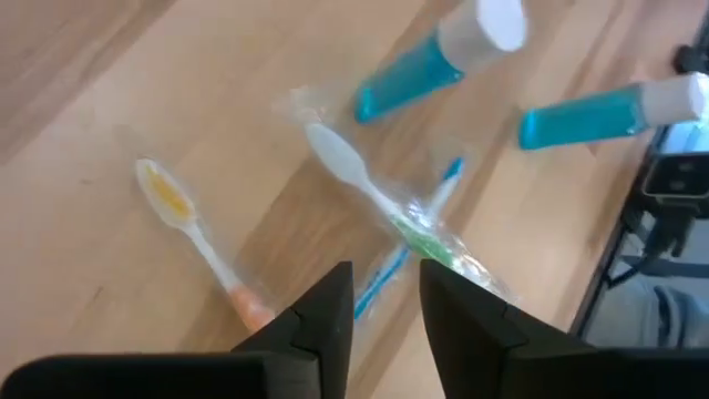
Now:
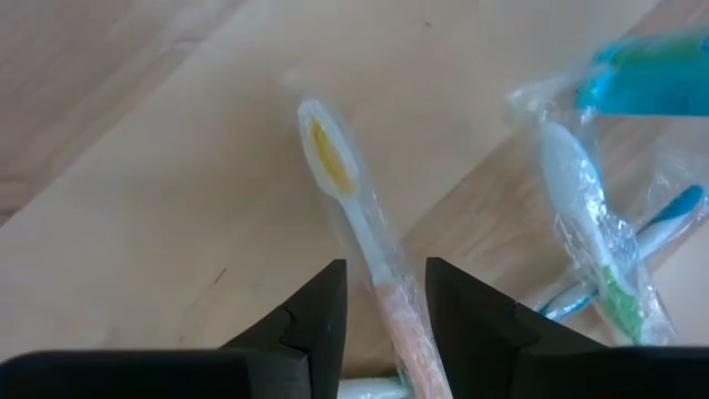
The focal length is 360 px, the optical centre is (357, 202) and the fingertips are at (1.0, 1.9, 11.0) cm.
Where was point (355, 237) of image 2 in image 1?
[200, 253]
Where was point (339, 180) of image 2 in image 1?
[181, 209]
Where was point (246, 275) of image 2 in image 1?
[122, 287]
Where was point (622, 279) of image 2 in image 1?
[416, 225]
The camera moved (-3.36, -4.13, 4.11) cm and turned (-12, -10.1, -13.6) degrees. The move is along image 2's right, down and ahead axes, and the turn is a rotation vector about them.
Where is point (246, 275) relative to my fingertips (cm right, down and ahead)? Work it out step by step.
Same point in image 1: (122, 287)
Lens distortion: small
Corrected for the turn = (122, 287) rotated by (12, 10.1, 13.6) degrees = (202, 162)
Parallax in y = 162 - 275 = -113 px
Pixels from centre = 162 - 202 = -40 px
Depth = (focal length * move down - pixels from centre * move ahead) / parallax = (360 * (-4.13) - (-40) * 4.11) / (-113) = (-1486.8 - (-164.4)) / (-113) = -1322.4 / (-113) = 11.7 cm
Right of the camera = (x - centre x) * depth / focal length = (246 - 357) * 11.7 / 360 = -3.6 cm
Down from the camera = (y - centre y) * depth / focal length = (275 - 202) * 11.7 / 360 = 2.4 cm
Offset = (right, down, depth) - fingertips = (-3.6, 2.4, 11.7) - (1.0, 1.9, 11.0) = (-4.6, 0.5, 0.7) cm
Would closing now pinch that exact spot? maybe
